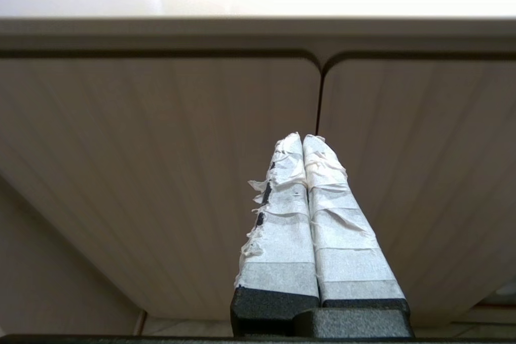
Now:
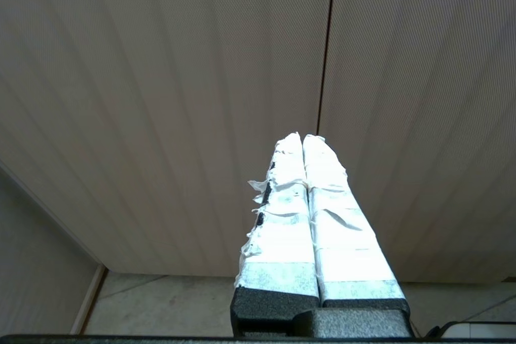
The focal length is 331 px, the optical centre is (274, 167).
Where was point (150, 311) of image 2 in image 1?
out of view
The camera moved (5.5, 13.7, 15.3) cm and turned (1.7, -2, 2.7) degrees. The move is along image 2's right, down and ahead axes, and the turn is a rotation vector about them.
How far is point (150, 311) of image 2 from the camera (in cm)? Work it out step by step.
Same point in image 1: out of view, so can't triangulate
Estimated depth ≈ 86.6 cm
